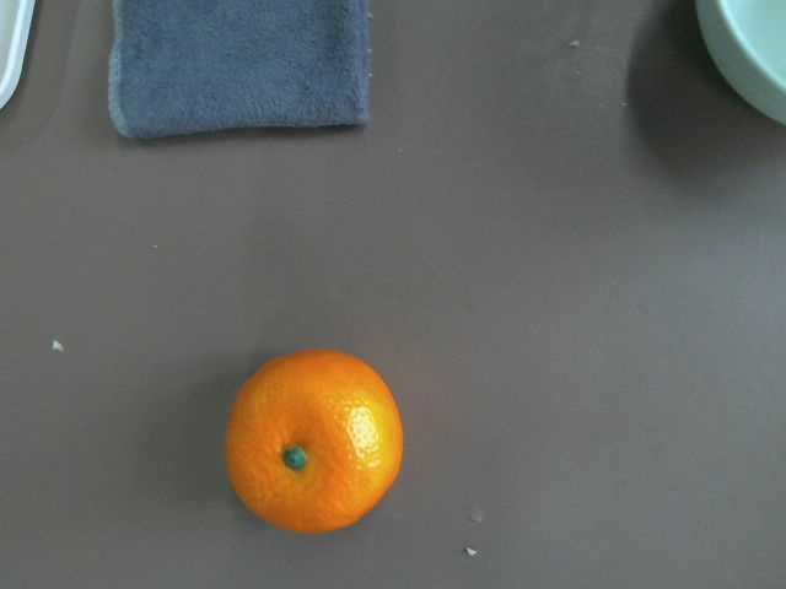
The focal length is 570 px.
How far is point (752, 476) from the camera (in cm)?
24.3
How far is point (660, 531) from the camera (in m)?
0.247
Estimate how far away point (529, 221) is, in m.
0.260
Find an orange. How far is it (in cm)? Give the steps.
Position in the image: (315, 438)
Edge pixels: (314, 350), (314, 531)
Size in the image = 531 - 350 = 181 px
Physical size: about 7.0 cm
Distance = focal length * physical size / size in the image = 570 * 7.0 / 181 = 22.0 cm
